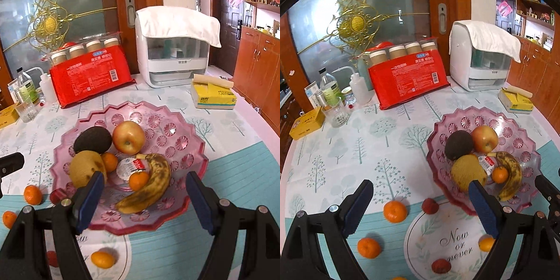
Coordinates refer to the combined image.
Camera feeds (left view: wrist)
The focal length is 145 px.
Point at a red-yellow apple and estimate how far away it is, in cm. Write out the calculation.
Pixel: (129, 138)
Endpoints: (113, 130), (144, 145)
Size in the image = sqrt((144 - 113)^2 + (145 - 130)^2) = 34 px
Real size: about 6.6 cm
Distance = focal length * real size / size in the image = 145 * 6.6 / 34 = 28.1 cm
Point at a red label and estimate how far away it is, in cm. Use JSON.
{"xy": [131, 167], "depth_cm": 28.7}
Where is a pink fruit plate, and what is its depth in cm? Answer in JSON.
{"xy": [187, 138], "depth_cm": 26.8}
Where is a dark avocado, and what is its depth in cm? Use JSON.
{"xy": [92, 139], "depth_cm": 25.5}
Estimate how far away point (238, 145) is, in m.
0.310
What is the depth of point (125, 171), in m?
0.281
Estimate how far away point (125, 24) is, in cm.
47.3
